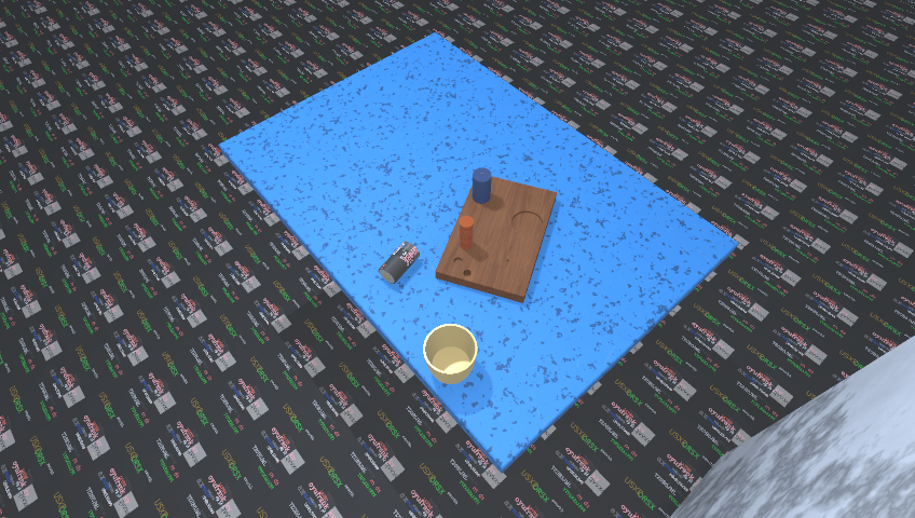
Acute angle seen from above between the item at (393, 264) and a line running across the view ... 55 deg
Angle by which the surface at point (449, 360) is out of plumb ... 90 deg
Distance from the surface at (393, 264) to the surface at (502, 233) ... 0.180 m
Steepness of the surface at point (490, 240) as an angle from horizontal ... 0 deg
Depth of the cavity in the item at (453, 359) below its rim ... 0.053 m
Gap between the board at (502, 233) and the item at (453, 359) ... 0.093 m
